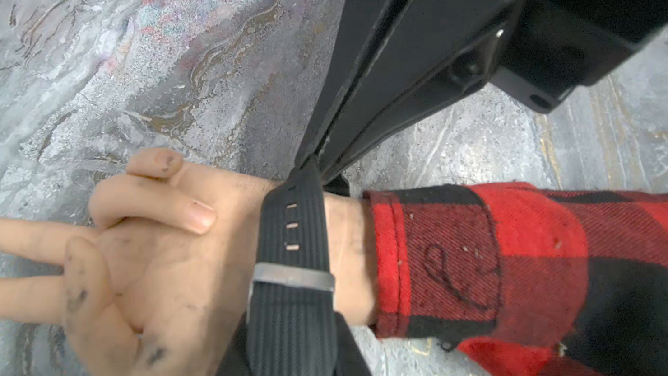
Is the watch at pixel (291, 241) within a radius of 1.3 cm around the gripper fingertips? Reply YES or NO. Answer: NO
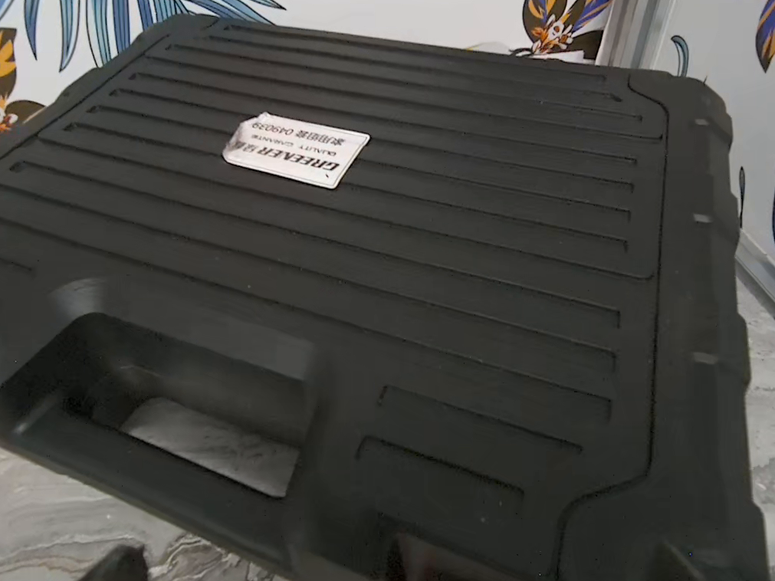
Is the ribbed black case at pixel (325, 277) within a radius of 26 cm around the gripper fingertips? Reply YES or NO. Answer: YES
